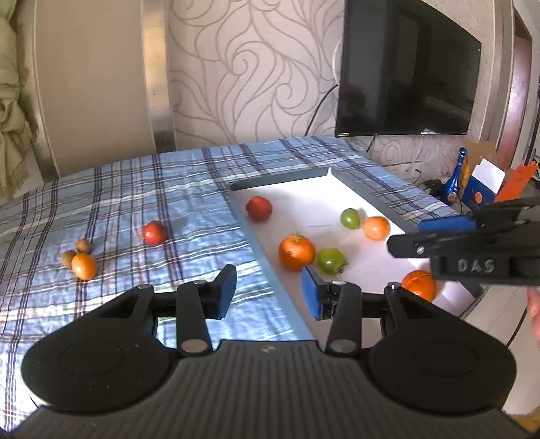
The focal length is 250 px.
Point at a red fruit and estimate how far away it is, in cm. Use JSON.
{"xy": [259, 208], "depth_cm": 32.7}
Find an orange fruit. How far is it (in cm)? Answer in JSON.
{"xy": [297, 250], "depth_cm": 25.0}
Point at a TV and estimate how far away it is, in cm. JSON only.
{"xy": [411, 64], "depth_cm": 65.7}
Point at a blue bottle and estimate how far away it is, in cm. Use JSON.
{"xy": [451, 189], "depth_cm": 103.6}
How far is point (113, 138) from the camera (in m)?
0.507
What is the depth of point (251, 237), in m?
0.267
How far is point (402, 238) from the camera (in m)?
0.179
